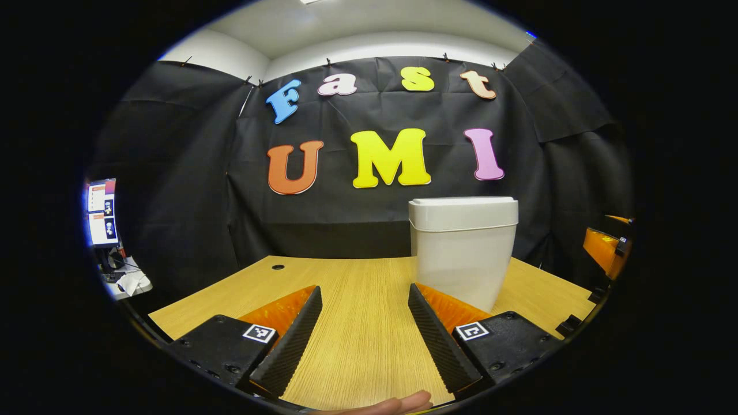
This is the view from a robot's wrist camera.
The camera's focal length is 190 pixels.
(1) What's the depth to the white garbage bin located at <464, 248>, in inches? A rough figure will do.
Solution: Roughly 10 in
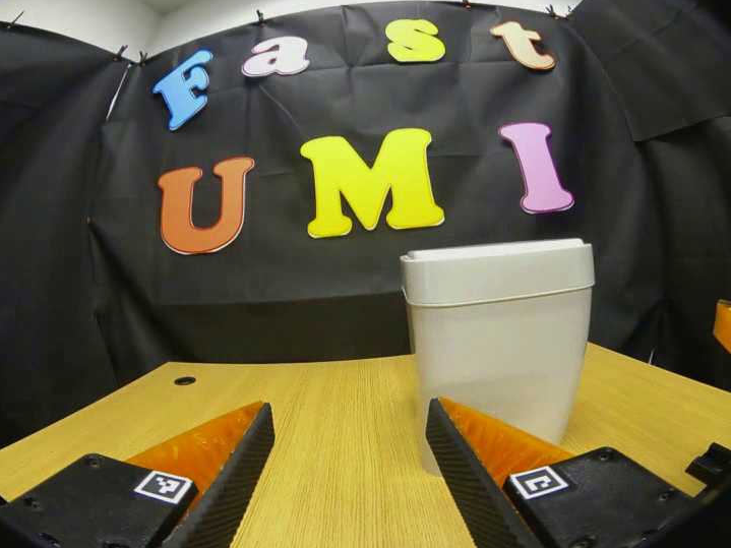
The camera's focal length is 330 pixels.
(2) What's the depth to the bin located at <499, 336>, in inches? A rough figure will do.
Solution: Roughly 10 in
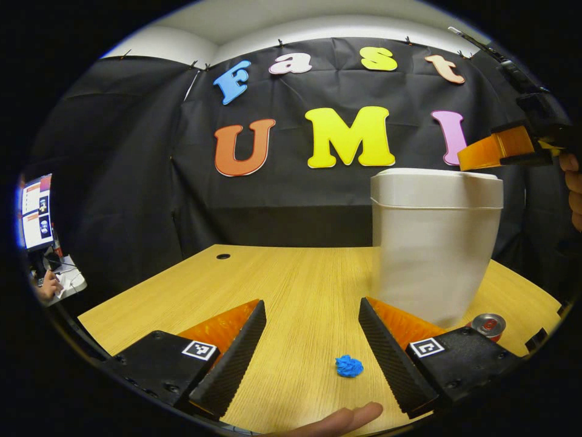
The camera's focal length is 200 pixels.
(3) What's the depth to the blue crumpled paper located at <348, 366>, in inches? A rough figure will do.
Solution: Roughly 7 in
